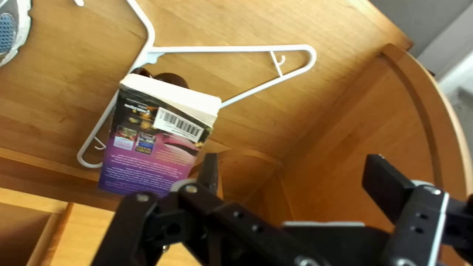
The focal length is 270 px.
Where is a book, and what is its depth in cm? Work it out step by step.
Position in the image: (155, 147)
Edges: (110, 129), (198, 151)
Size in pixels = √((198 - 110)² + (151 - 129)²) = 91 px
True size ≈ 10.0 cm
Depth = focal length × true size / size in pixels = 270 × 10.0 / 91 = 29.7 cm
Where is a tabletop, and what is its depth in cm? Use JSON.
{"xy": [48, 96], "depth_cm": 38.5}
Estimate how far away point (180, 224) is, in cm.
11.4
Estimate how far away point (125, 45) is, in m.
0.36
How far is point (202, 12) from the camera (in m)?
0.34
